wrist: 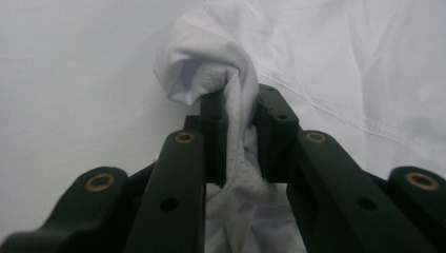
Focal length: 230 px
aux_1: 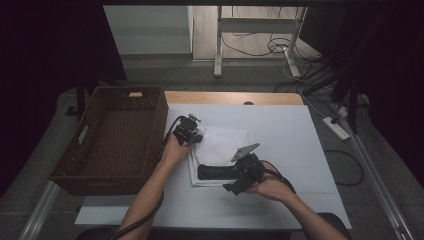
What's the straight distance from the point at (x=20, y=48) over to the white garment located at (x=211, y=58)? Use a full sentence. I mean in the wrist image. The segment joining the point at (x=20, y=48) and the white garment located at (x=211, y=58) has a length of 0.097 meters.
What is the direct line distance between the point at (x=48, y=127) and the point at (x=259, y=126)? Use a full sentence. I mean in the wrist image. The Euclidean distance from the point at (x=48, y=127) to the point at (x=259, y=126) measures 0.093 meters.
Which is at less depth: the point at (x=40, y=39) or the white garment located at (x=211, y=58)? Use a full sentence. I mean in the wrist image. Comparing the point at (x=40, y=39) with the white garment located at (x=211, y=58), the nearer to the camera is the white garment located at (x=211, y=58).
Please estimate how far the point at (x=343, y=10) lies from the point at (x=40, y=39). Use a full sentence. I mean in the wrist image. distance from the point at (x=343, y=10) to the point at (x=40, y=39) is roughly 0.159 meters
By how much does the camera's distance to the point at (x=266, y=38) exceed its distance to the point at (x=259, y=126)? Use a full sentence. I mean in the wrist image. The difference in camera distance, the point at (x=266, y=38) minus the point at (x=259, y=126), is 0.030 meters.
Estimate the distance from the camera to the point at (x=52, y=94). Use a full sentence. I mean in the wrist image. The point at (x=52, y=94) sits 0.105 meters from the camera.
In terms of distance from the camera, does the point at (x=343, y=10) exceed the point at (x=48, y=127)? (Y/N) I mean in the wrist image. Y
